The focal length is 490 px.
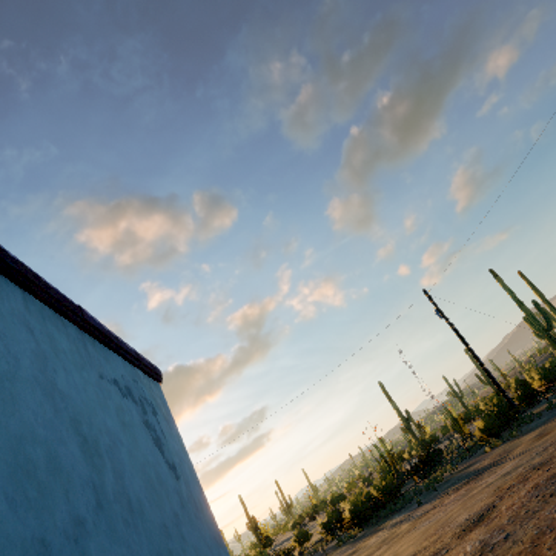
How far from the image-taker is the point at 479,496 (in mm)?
13896

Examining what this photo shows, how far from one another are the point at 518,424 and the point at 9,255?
27290mm

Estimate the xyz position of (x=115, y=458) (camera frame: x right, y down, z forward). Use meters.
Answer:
(-1.55, 1.69, 5.09)

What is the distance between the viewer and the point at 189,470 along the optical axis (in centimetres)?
778

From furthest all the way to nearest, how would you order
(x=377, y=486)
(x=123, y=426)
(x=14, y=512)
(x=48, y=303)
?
(x=377, y=486) → (x=123, y=426) → (x=48, y=303) → (x=14, y=512)

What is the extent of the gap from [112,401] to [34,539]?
8.82ft

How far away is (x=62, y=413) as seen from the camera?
4.37m

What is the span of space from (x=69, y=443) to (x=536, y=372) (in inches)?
1466

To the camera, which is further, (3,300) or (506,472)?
(506,472)

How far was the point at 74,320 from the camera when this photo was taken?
5713 millimetres

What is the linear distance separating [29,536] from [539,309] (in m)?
38.0

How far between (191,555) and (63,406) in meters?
2.57

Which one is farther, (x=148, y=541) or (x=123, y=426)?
(x=123, y=426)

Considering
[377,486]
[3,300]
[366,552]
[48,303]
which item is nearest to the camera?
[3,300]

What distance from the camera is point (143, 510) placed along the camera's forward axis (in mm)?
5145

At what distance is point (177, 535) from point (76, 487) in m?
2.19

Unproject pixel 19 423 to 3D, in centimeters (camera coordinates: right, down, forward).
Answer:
(-177, 96, 362)

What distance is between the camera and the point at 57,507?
3.60 m

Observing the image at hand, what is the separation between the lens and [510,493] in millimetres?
11787

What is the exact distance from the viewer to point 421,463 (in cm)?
3171

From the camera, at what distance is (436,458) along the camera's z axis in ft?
105

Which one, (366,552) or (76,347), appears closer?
(76,347)

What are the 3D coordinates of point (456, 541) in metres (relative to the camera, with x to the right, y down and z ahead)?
(3.69, 5.27, 10.70)
